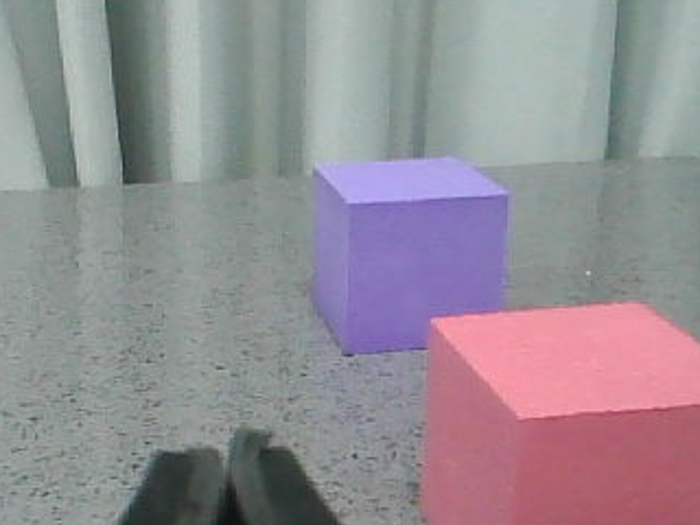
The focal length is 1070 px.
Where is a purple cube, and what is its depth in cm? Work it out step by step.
Position in the image: (410, 230)
Edges: (316, 255), (506, 255)
Apparent size = 506 - 316 = 190 px
Physical size ≈ 7.4 cm
Depth = focal length * physical size / apparent size = 1070 * 7.4 / 190 = 41.7 cm
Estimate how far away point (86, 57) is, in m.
0.627
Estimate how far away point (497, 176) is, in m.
0.657
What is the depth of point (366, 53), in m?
0.648
